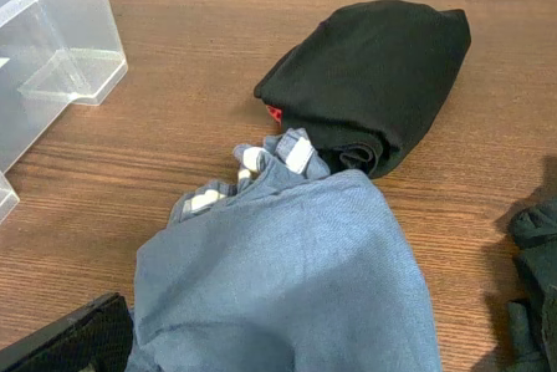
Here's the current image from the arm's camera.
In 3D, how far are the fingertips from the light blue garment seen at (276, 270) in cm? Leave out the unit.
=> 9
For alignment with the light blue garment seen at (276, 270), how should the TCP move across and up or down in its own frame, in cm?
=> left 2, down 5
